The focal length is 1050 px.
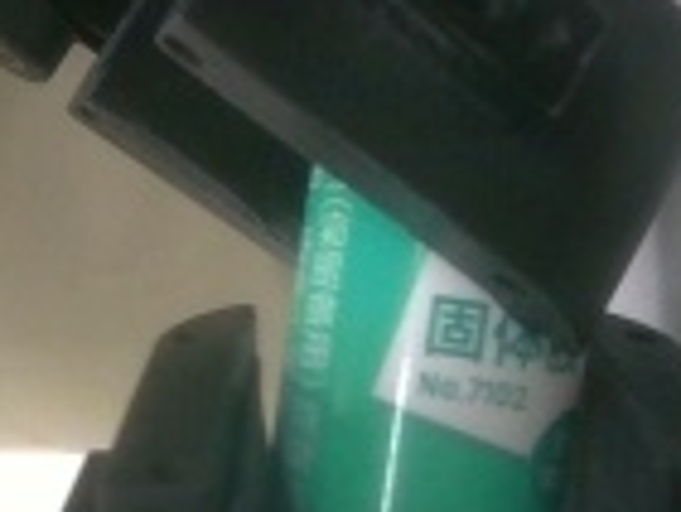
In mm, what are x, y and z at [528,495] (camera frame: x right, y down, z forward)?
(15, 19, 83)

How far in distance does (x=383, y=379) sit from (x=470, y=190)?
0.053 ft

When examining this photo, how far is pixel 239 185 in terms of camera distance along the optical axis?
0.101 m

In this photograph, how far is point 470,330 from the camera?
80mm

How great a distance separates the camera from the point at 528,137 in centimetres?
7.7

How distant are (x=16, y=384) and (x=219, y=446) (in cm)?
6.9

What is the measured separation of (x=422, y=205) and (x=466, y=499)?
0.023 m

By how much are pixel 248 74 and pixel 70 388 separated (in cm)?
8.6

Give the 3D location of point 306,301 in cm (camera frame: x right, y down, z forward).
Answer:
(-0.3, 0.4, 8.5)

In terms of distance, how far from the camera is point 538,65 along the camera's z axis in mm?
76

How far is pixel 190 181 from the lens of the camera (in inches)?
4.05

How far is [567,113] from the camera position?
78 mm

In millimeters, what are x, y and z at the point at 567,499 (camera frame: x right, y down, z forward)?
(20, 21, 91)

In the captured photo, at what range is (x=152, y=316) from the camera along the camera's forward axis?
0.146 meters

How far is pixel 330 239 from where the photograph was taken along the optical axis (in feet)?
0.275

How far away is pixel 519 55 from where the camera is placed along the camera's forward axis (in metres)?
0.075
